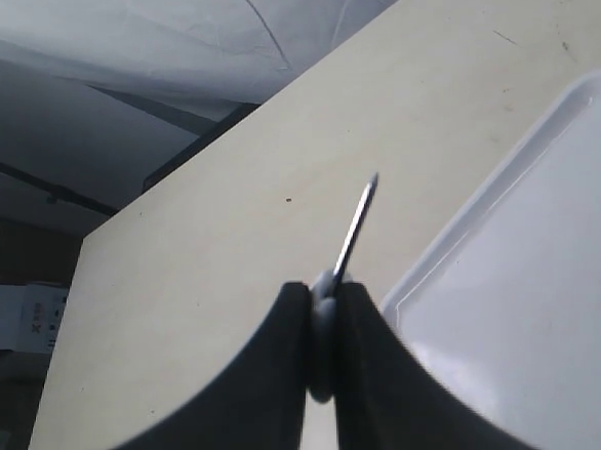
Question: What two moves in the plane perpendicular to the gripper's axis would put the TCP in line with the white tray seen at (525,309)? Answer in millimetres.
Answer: Go 131 millimetres right and 119 millimetres down.

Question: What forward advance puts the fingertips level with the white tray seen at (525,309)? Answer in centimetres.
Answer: That'd be 17.6 centimetres.

